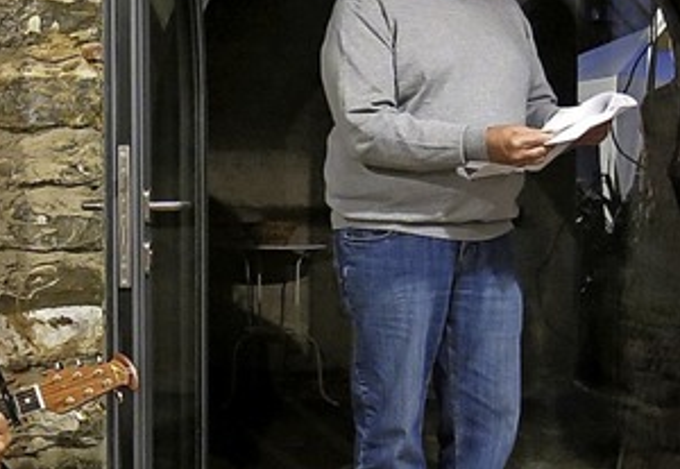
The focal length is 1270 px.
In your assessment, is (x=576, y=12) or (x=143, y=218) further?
(x=576, y=12)

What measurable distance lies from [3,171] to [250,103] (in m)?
1.23

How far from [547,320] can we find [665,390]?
0.42 metres

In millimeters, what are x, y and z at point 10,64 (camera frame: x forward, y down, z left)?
(2968, -403, 779)

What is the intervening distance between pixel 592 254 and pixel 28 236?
1.85 metres

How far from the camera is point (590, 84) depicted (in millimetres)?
3983

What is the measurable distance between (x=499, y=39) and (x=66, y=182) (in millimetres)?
1068

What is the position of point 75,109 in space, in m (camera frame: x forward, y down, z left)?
(3.01, -0.30, 0.63)

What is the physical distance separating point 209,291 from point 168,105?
40.4 inches

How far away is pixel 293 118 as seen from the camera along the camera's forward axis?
13.4ft

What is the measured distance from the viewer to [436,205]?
2.91 meters

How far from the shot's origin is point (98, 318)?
120 inches

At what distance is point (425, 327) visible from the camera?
2.89 meters

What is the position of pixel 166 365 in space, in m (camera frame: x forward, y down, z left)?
(3.00, 0.31, 0.41)

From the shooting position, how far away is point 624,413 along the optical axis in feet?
13.4

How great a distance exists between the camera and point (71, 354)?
3.04 meters

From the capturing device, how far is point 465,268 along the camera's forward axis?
9.80 ft

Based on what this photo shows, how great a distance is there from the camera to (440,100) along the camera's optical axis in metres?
2.91

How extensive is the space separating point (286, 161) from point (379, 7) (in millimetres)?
1246

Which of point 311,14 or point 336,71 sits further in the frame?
point 311,14

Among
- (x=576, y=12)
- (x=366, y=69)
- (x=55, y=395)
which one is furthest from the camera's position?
(x=576, y=12)

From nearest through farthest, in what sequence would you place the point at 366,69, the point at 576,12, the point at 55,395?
the point at 55,395, the point at 366,69, the point at 576,12

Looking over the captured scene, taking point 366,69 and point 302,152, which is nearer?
point 366,69
